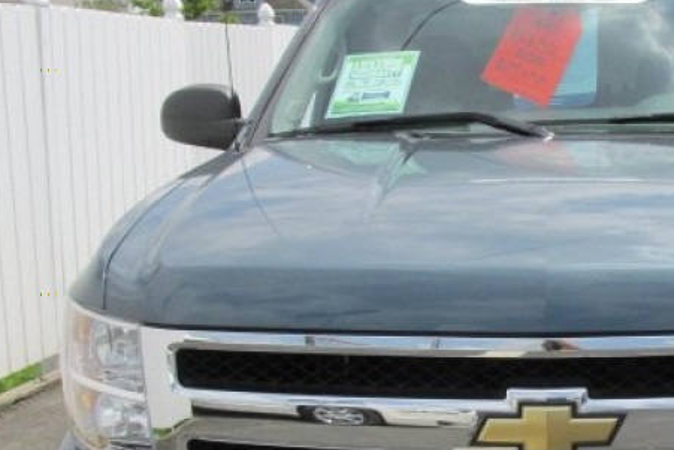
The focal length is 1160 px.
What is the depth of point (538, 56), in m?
3.383
